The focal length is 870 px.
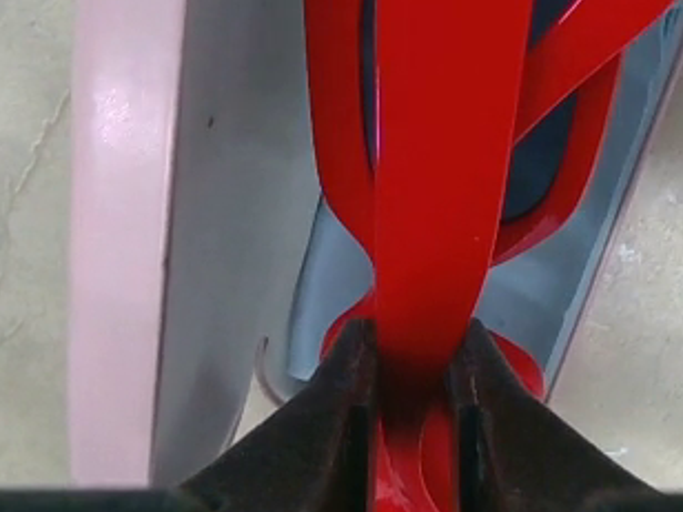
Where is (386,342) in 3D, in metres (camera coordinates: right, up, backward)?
(0.007, -0.013, -0.128)

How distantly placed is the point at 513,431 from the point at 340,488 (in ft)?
0.073

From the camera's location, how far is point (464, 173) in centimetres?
11.2

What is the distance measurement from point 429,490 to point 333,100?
63 millimetres

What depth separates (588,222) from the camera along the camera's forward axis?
6.75 inches

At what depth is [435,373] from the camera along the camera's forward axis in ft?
0.423

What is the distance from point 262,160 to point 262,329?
60 mm

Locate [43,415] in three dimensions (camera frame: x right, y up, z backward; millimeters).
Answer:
(-89, -48, -270)

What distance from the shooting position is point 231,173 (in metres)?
0.134

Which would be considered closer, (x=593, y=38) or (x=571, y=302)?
(x=593, y=38)

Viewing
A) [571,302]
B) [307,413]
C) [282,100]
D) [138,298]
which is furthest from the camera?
[571,302]

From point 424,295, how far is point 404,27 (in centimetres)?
3.8

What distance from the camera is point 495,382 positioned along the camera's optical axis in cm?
10.9

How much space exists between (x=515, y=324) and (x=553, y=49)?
9.3 cm

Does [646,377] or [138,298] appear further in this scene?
[646,377]

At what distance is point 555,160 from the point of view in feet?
0.428

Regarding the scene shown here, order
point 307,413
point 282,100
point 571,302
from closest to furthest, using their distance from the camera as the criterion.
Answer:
point 307,413, point 282,100, point 571,302

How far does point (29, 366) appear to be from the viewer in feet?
0.859

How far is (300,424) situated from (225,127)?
4.7 cm

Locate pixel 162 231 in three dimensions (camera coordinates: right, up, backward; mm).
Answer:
(-23, 3, -115)

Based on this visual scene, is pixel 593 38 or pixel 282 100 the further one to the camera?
pixel 282 100

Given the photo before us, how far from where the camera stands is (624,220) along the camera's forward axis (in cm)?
17.7

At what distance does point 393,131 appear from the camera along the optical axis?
0.362ft
